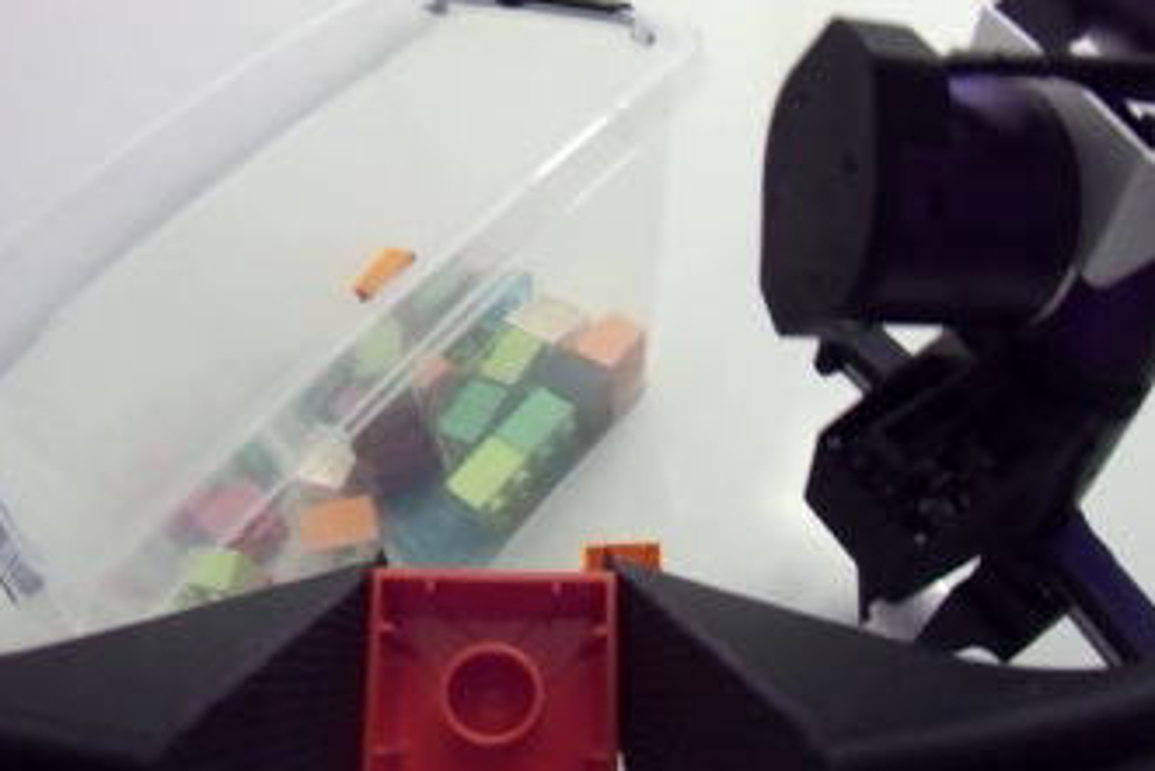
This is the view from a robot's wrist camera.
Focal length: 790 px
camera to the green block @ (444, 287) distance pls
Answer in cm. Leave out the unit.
20.0
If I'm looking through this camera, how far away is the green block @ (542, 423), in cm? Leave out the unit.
31.3
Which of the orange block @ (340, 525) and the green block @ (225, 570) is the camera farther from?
orange block
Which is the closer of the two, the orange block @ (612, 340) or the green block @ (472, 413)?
green block
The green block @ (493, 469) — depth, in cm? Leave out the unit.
29.6
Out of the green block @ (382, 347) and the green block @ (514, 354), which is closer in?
green block @ (382, 347)
